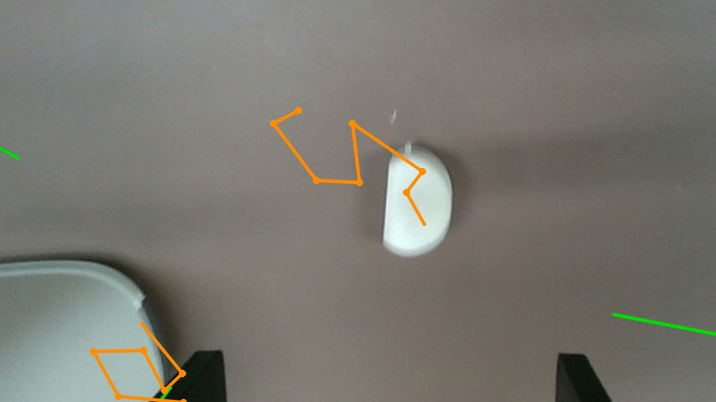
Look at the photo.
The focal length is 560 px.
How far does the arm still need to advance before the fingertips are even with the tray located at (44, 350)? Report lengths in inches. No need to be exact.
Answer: 8 in
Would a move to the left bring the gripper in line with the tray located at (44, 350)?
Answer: yes
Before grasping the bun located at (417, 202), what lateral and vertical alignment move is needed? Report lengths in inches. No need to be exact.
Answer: 0 in right, 1 in up
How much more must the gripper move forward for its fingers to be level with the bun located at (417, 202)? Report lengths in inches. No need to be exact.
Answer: 7 in
